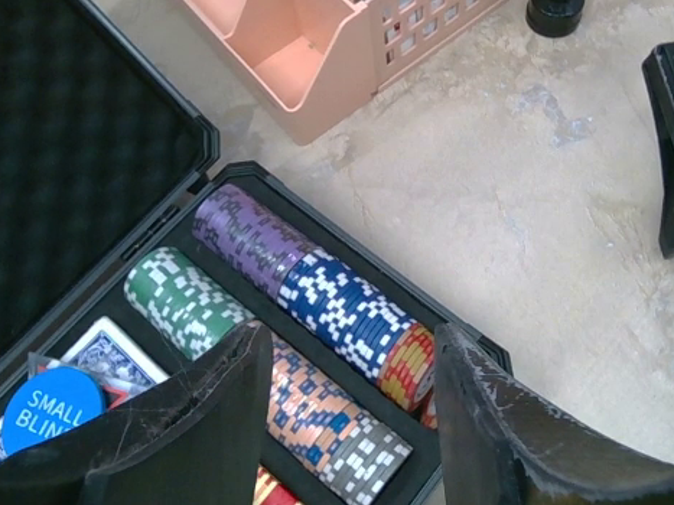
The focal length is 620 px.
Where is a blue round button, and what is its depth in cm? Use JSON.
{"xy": [57, 400], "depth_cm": 29.9}
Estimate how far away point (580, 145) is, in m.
0.425
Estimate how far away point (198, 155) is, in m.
0.376
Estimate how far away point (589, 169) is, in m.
0.417
